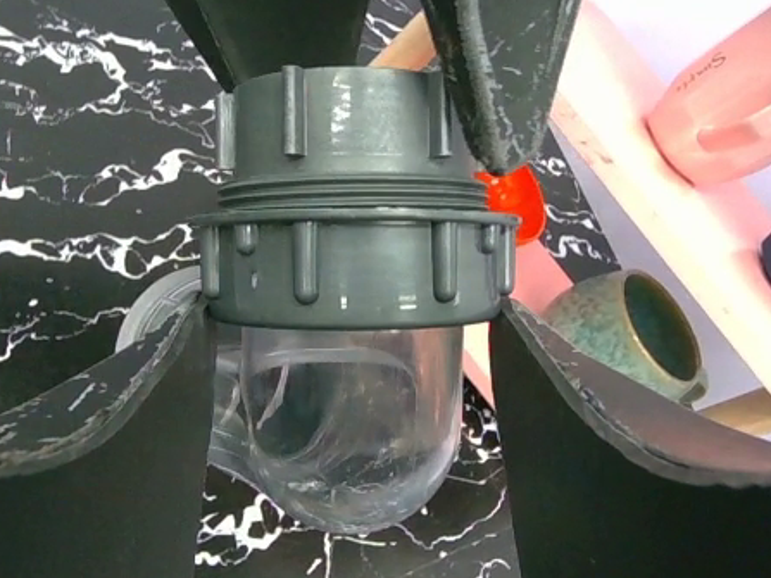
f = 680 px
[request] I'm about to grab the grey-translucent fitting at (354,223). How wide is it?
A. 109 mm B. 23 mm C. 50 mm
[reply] C
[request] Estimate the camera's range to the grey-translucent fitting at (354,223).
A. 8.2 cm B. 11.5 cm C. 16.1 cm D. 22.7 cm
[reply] B
